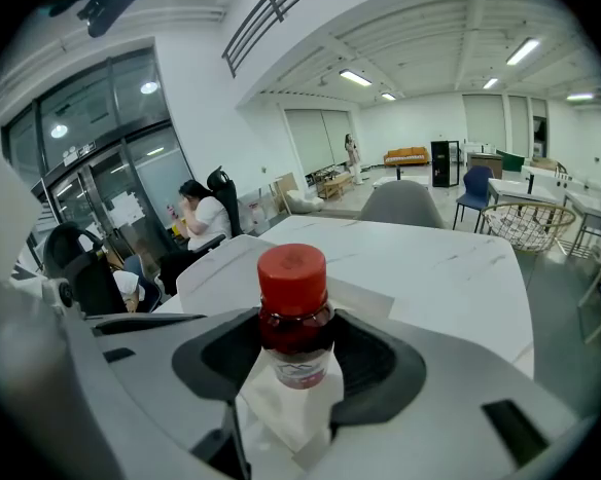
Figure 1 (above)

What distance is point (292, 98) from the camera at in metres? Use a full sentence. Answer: Point (292, 98) lies at roughly 2.94 m from the camera.
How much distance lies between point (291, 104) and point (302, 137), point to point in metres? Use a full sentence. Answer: The distance separating point (291, 104) and point (302, 137) is roughly 0.87 m.
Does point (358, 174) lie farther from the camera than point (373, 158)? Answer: No
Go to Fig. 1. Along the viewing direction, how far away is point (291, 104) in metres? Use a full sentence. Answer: The range from the camera to point (291, 104) is 3.00 m.
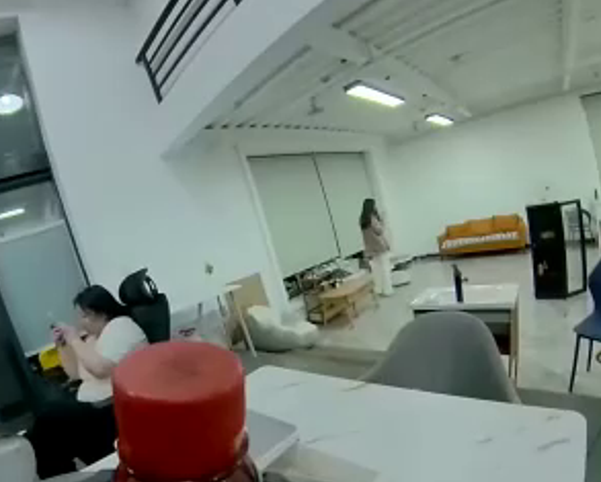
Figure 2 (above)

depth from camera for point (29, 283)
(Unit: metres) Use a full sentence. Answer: The camera depth at point (29, 283) is 2.17 m.
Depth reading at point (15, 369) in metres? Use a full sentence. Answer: The camera is separated from point (15, 369) by 1.86 m.
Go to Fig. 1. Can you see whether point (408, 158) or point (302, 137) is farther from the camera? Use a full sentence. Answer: From the camera's viewpoint, the farther of point (408, 158) and point (302, 137) is point (408, 158).
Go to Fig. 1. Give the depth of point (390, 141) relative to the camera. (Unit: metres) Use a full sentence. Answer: The estimated depth of point (390, 141) from the camera is 4.57 m.
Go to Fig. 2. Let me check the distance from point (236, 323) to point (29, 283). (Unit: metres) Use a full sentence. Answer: A straight line from point (236, 323) to point (29, 283) would be 2.21 m long.
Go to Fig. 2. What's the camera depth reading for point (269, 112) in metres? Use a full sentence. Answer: Point (269, 112) is at a depth of 3.89 m.
